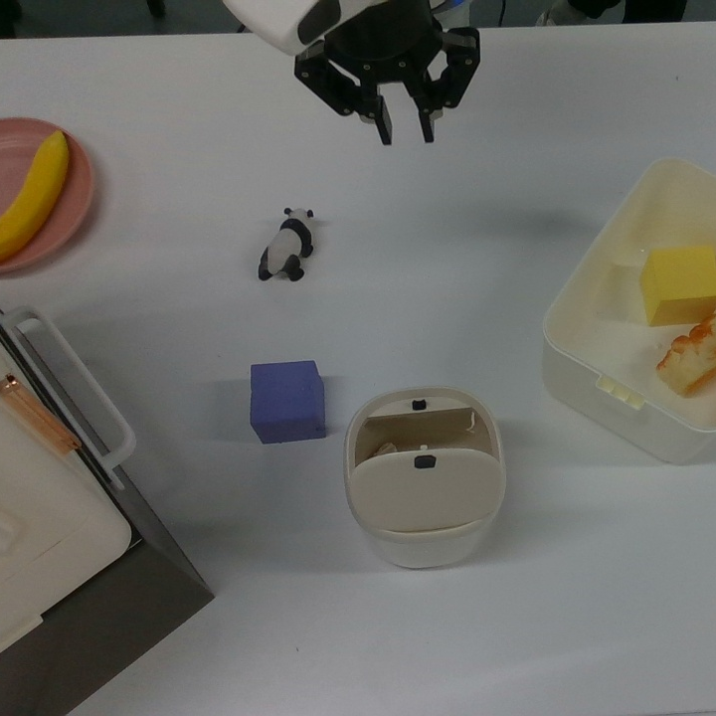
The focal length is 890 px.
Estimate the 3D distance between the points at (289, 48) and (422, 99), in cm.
16.4
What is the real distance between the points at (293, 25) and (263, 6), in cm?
2.2
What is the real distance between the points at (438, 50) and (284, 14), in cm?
14.1
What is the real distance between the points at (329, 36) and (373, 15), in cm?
4.8
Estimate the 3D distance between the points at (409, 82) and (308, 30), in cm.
13.3
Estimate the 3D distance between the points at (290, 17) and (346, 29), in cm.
6.5
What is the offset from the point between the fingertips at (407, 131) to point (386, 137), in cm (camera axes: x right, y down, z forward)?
-1.6, 0.7, -1.0
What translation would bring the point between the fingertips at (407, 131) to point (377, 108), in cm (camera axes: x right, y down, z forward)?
-2.0, -0.8, -3.7
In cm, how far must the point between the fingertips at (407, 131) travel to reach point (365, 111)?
5.2
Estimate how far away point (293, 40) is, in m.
0.519
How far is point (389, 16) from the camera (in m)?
0.562
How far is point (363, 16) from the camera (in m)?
0.556
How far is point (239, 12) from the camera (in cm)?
52.4
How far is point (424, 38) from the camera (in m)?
0.611
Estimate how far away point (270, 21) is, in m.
0.512
